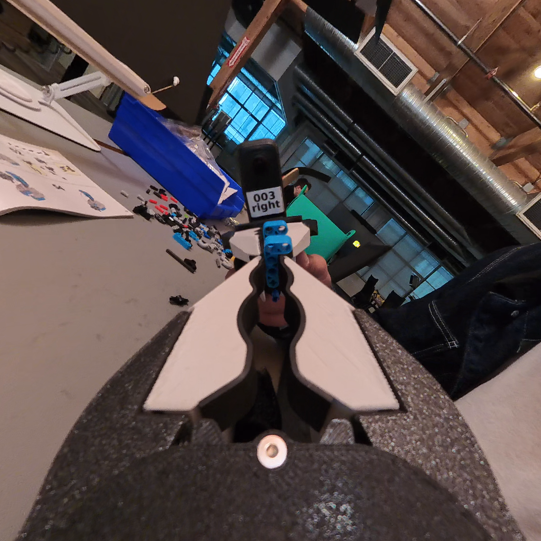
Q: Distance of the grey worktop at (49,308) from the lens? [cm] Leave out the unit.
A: 17.7
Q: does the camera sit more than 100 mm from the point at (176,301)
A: yep
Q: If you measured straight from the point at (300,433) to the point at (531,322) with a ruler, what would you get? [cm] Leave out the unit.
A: 27.0
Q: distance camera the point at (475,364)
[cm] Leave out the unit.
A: 27.7
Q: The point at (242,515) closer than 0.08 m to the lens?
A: yep
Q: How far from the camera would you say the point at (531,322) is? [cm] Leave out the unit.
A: 26.8
